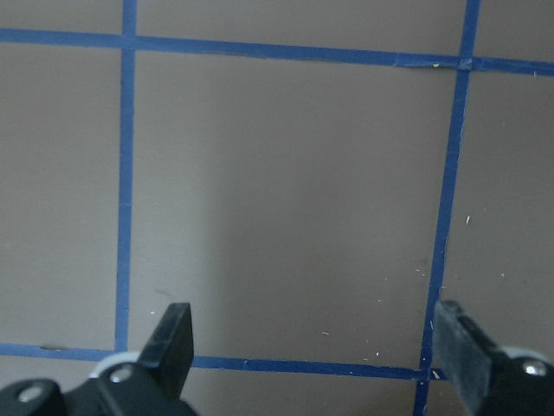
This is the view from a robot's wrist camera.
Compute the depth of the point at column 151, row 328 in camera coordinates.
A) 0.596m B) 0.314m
B
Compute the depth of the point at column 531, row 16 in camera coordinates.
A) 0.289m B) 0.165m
A
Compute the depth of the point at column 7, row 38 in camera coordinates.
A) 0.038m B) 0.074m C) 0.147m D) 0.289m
D
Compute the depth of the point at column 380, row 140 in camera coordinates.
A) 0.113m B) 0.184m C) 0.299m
C
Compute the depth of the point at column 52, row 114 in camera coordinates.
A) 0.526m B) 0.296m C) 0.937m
B
